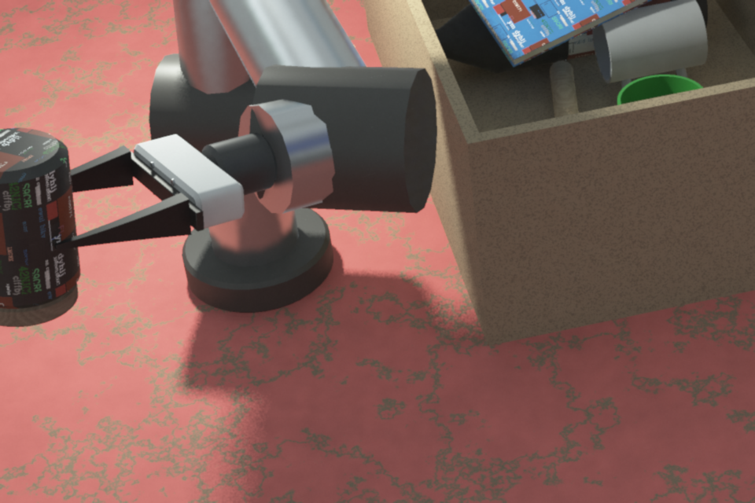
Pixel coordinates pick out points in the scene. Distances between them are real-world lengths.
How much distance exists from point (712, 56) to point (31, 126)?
0.752 metres

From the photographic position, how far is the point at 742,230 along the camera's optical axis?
1696mm

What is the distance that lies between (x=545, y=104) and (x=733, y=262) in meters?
0.379

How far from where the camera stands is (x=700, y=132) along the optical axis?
1.625 meters

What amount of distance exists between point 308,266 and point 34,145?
0.519 m

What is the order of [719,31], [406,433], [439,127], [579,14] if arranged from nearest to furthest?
[406,433] < [439,127] < [579,14] < [719,31]

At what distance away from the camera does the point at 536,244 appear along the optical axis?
5.452 ft

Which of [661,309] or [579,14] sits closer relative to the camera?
[661,309]

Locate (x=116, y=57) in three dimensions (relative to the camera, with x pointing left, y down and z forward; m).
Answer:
(0.304, -0.226, 2.212)

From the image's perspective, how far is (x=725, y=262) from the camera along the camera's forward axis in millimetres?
1713

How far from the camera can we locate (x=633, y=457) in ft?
5.189

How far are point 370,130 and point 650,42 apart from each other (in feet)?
2.095

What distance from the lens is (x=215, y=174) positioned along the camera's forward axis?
136.8 cm

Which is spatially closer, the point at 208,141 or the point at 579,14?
the point at 208,141

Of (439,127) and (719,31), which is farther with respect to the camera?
(719,31)

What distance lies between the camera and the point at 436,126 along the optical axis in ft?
4.878

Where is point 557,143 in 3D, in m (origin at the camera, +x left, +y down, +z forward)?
(-0.152, -0.091, 1.604)

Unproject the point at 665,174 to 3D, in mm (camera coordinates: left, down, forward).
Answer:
(-249, -66, 1644)

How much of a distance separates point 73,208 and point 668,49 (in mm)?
832

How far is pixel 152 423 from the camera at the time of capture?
1685 millimetres

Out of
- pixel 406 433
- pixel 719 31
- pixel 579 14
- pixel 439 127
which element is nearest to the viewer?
pixel 406 433

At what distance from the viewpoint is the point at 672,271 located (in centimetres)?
170.8

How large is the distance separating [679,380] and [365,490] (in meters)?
0.293
